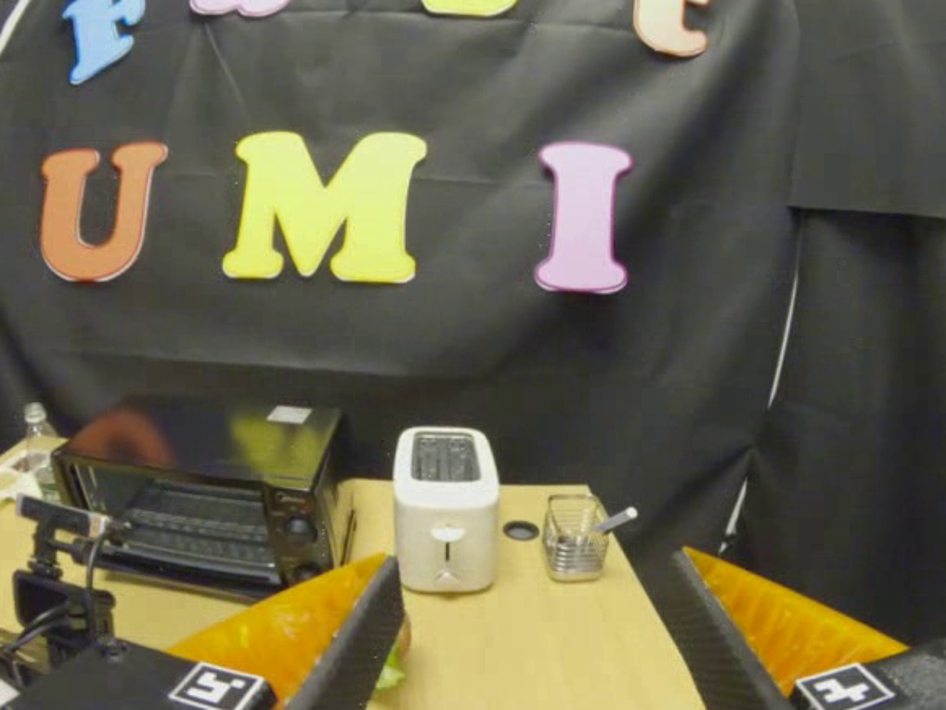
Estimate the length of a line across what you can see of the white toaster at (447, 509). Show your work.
Actual span ~ 11.6 cm
Opposite edges: (394, 509), (497, 509)
Span in pixels = 497 - 394 = 103 px
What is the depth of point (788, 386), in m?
0.998
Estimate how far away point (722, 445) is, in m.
1.071
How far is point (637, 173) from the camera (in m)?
0.894
